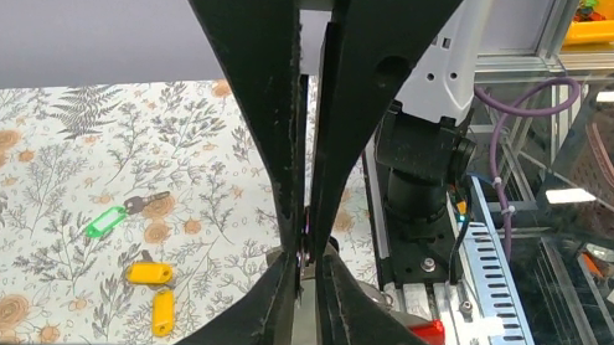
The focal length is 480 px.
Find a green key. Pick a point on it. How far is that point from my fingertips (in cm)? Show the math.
Where the fingertips would meet: at (302, 264), depth ≈ 14.9 cm
Green key: at (111, 219), depth ≈ 54.5 cm
Forward = object depth − fingertip depth = 54.5 − 14.9 = 39.6 cm
Right of the fingertips ≈ -22.7 cm
Down from the fingertips ≈ -0.1 cm
Total distance = √(forward² + right² + down²) = √(39.6² + (-22.7)² + (-0.1)²) = 45.6 cm
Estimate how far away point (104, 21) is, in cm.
69.6
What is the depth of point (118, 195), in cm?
56.9
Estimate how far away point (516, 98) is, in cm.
70.4
